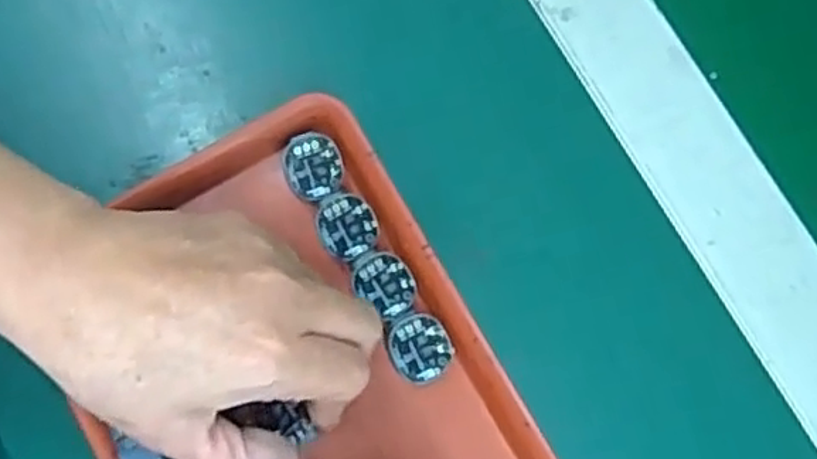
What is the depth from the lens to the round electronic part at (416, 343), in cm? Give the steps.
Edges: (420, 312), (420, 385)
Real size parallel to the image plane: about 3.1 cm
Size in pixels = 385 - 312 = 73 px
Focal length: about 840 px
Depth = focal length * real size / size in pixels = 840 * 3.1 / 73 = 35.7 cm
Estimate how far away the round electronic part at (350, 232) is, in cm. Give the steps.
Edges: (347, 191), (347, 265)
Real size parallel to the image plane: about 3.2 cm
Size in pixels = 265 - 191 = 74 px
Depth = focal length * real size / size in pixels = 840 * 3.2 / 74 = 36.3 cm
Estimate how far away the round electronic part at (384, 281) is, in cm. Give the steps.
Edges: (384, 250), (384, 321)
Real size parallel to the image plane: about 3.0 cm
Size in pixels = 321 - 250 = 71 px
Depth = focal length * real size / size in pixels = 840 * 3.0 / 71 = 35.5 cm
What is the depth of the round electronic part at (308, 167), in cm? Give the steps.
Edges: (312, 130), (312, 203)
Real size parallel to the image plane: about 3.2 cm
Size in pixels = 203 - 130 = 73 px
Depth = focal length * real size / size in pixels = 840 * 3.2 / 73 = 36.8 cm
